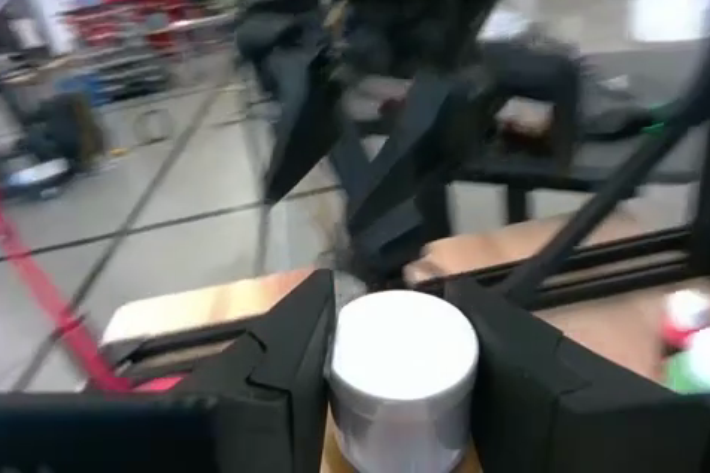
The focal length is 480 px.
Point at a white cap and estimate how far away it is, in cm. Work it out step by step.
Position in the image: (404, 382)
Edge pixels: (333, 351), (478, 351)
Span in pixels = 478 - 333 = 145 px
Real span: about 2.5 cm
Distance from the camera = focal length * real span / span in pixels = 480 * 2.5 / 145 = 8.3 cm
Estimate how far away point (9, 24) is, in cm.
349.6
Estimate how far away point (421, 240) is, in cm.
52.1
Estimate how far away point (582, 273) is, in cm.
57.5
